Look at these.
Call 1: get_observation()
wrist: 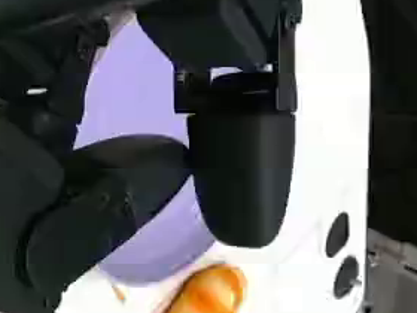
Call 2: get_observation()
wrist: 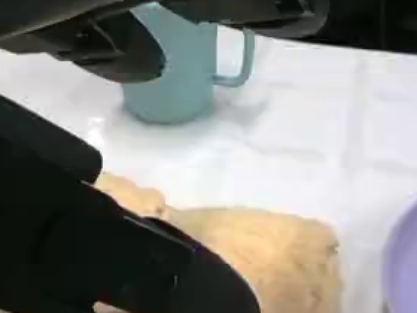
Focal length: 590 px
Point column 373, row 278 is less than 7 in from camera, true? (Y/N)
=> N
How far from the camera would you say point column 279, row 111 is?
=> About 17.9 in
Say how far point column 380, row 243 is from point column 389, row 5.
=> About 24.7 in
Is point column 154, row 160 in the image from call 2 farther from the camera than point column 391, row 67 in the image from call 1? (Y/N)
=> N
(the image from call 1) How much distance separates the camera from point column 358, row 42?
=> About 24.0 in
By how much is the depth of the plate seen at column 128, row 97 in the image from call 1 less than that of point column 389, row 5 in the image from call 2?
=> 19.9 in
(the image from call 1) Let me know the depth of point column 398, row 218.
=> About 39.2 in
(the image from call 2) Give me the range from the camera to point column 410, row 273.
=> About 12.0 in
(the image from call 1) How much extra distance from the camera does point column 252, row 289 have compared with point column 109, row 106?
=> About 8.1 in
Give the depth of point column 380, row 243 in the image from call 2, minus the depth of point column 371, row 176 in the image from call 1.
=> -26.4 in
